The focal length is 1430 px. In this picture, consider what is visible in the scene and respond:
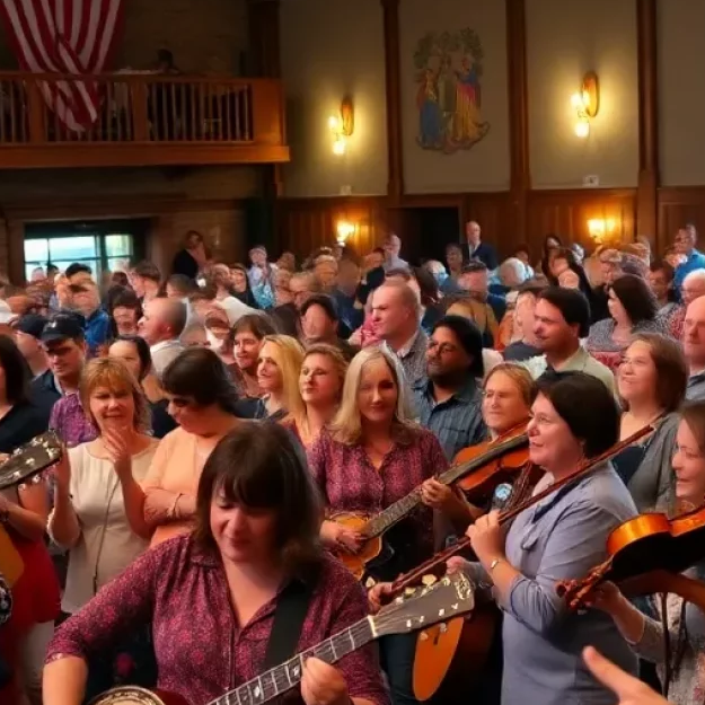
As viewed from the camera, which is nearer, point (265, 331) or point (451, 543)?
point (451, 543)

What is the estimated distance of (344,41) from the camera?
61.1ft

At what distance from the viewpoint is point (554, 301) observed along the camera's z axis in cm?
516

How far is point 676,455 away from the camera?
109 inches

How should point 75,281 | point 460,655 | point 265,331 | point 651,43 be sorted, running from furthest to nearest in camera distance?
1. point 651,43
2. point 75,281
3. point 265,331
4. point 460,655

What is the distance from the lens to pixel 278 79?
18431 millimetres

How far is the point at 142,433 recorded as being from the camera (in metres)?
4.42

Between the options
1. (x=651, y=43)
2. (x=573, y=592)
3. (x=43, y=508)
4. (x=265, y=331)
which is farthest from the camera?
(x=651, y=43)

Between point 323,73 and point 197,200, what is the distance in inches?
92.5

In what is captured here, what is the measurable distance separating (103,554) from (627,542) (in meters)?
2.37

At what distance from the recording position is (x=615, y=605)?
256 cm

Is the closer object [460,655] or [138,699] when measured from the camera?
[138,699]

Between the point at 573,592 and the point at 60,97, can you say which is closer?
the point at 573,592

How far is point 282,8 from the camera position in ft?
63.2

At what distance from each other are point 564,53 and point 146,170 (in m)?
5.53

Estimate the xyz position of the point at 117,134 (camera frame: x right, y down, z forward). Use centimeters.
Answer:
(-272, -253, 1680)

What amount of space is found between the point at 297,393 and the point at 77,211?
13028 mm

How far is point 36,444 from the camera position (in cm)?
304

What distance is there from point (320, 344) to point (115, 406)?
92 cm

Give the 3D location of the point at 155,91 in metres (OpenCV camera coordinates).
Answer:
(-2.33, -3.08, 17.08)

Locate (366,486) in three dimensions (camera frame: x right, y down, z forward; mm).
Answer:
(41, 401, 4266)

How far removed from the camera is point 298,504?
8.63ft

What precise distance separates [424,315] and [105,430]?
155 inches
